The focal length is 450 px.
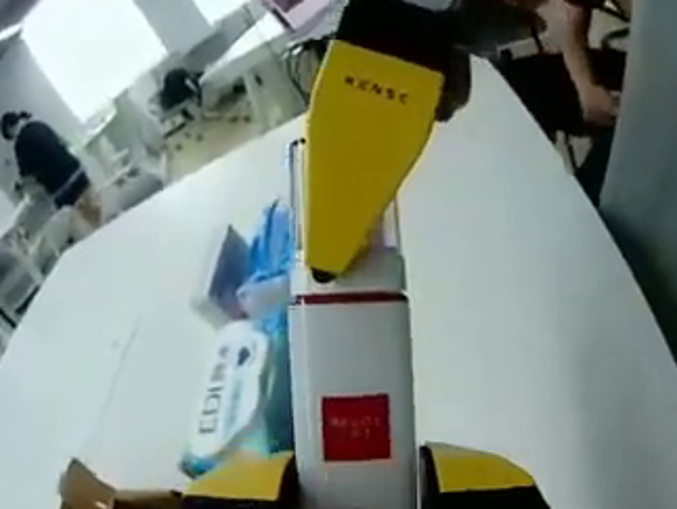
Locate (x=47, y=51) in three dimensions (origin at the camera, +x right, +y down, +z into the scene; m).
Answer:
(-3.677, -2.550, 4.271)

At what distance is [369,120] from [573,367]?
238 millimetres

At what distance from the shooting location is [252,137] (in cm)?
333.2

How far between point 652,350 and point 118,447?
0.496 m

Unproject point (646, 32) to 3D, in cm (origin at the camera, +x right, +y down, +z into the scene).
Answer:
(20.8, -15.1, 21.9)

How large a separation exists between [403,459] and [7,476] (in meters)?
0.699

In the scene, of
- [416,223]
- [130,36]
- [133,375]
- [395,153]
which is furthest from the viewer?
[130,36]

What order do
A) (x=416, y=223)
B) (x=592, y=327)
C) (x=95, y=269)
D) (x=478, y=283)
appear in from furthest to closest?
(x=95, y=269)
(x=416, y=223)
(x=478, y=283)
(x=592, y=327)

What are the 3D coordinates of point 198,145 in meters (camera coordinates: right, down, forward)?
(-1.327, -1.027, 3.965)

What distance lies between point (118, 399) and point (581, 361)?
486 millimetres

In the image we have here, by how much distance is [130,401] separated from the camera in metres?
0.454

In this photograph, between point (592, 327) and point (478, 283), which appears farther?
point (478, 283)

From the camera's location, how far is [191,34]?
438.7 centimetres

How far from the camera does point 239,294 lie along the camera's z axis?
16.16 inches

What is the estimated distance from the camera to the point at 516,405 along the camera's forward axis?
257 mm

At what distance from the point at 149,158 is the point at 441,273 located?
89.93 inches

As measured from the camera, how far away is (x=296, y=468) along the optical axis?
10.3 cm

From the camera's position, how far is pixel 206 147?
3.767 metres

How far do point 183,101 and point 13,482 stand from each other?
4.325m

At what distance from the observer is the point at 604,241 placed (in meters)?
0.305

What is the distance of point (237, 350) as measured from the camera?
0.317 m

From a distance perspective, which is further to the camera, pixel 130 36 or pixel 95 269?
pixel 130 36

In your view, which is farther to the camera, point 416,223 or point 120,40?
point 120,40
